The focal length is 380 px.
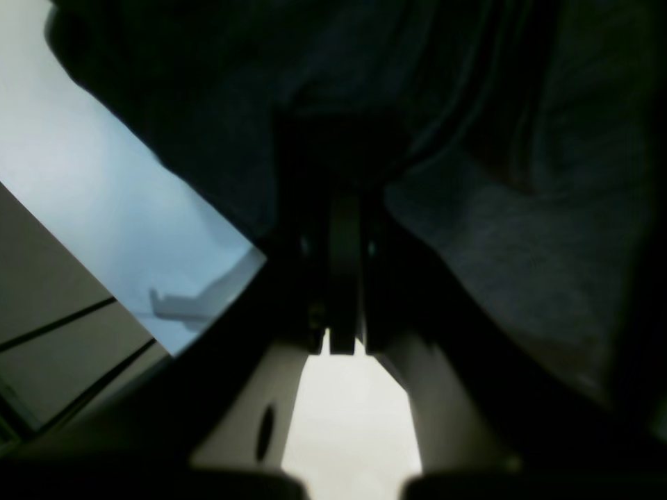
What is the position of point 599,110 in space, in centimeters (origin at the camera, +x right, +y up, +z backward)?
(7.6, 4.0, -10.5)

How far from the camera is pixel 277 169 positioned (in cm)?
13.8

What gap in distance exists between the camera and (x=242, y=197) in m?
0.145

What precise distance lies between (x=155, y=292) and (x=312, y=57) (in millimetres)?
128

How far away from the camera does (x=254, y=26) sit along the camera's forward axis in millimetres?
124

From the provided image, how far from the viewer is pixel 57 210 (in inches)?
7.28

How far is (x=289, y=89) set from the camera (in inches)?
4.91

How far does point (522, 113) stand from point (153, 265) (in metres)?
0.161

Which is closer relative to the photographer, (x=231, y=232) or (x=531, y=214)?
(x=531, y=214)

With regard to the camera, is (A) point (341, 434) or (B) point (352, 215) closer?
(B) point (352, 215)

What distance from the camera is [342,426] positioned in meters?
0.176

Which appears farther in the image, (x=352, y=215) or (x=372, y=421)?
(x=372, y=421)

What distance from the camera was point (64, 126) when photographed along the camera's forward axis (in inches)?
6.62

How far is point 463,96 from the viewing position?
4.38 inches

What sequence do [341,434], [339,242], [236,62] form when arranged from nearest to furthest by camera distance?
[339,242]
[236,62]
[341,434]

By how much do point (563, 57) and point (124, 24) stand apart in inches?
5.89

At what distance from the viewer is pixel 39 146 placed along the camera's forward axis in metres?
0.175

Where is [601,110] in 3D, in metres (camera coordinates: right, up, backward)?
(0.077, 0.040, -0.105)

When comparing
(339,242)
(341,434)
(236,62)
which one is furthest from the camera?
(341,434)

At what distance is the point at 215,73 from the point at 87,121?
71mm

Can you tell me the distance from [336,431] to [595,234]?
136 millimetres

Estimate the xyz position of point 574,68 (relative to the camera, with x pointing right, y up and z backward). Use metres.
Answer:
(0.068, 0.051, -0.102)
